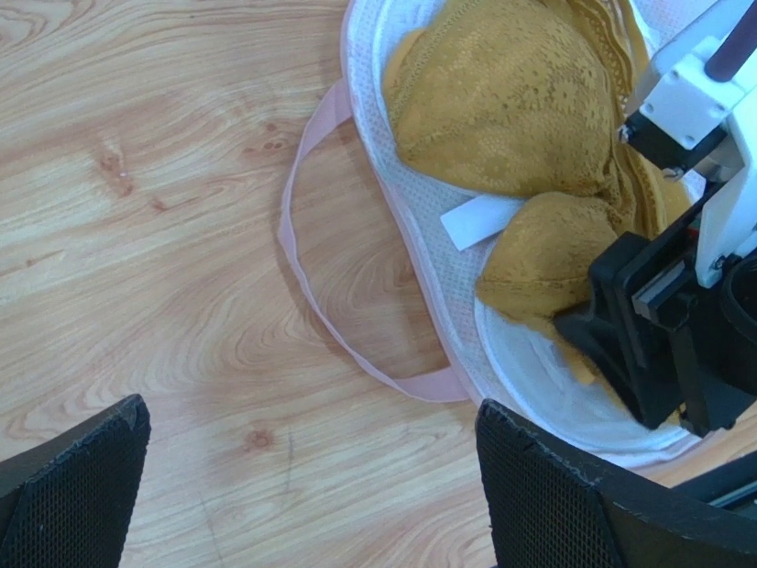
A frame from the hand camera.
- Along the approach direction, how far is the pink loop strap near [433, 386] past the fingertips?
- 11.6 cm.
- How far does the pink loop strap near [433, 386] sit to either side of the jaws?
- 6.9 cm to the right.
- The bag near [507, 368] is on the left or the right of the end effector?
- Right.
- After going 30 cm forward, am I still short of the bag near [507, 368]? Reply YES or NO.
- NO.
